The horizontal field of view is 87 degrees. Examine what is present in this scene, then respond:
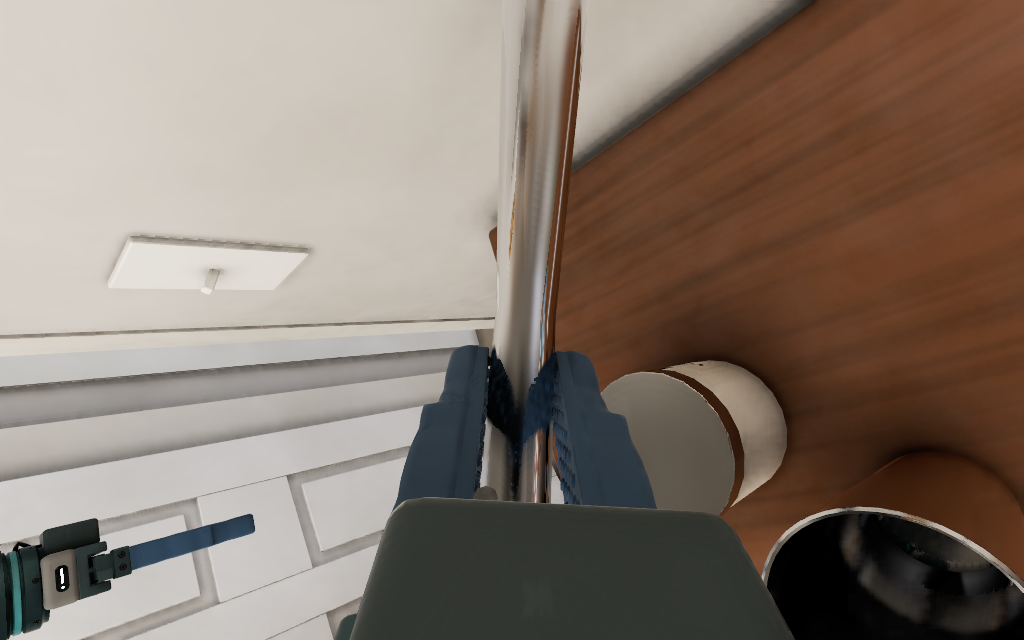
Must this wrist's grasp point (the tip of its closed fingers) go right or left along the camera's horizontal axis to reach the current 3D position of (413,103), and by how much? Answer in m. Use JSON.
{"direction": "left", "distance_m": 0.056}

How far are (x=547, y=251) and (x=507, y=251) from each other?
0.01 m

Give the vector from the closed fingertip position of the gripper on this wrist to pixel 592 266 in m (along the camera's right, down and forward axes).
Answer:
(0.055, -0.054, 0.217)

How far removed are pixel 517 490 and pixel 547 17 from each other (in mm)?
129

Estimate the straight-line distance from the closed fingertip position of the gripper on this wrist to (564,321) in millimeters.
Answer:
239

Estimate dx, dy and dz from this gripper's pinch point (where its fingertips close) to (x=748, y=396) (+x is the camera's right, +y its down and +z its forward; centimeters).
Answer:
(12.1, 2.3, 11.4)

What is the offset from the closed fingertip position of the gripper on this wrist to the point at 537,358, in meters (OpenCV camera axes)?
(0.005, -0.006, -0.017)

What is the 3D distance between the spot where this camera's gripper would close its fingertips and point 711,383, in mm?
144

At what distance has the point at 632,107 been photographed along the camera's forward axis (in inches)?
14.07

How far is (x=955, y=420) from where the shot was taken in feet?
0.82

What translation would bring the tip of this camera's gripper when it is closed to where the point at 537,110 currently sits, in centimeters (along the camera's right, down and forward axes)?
(0.4, -7.4, -2.0)

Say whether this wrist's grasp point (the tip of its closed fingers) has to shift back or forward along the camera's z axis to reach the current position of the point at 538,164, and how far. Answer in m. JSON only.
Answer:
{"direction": "back", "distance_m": 0.019}

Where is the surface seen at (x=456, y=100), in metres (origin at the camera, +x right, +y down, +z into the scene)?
(-0.031, -0.121, 0.299)

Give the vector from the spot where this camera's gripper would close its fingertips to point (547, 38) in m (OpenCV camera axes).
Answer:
(0.007, -0.093, -0.021)

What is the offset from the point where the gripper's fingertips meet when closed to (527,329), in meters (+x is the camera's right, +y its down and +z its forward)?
(0.002, -0.014, -0.017)

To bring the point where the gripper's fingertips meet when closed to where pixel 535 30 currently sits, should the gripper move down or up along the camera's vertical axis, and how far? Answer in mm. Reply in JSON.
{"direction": "up", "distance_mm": 95}

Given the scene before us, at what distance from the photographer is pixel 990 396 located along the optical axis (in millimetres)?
241

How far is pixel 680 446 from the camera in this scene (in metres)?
0.26

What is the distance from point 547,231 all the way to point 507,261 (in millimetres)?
14

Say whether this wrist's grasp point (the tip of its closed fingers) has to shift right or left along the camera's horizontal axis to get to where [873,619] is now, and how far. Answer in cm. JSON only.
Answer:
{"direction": "right", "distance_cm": 14.1}
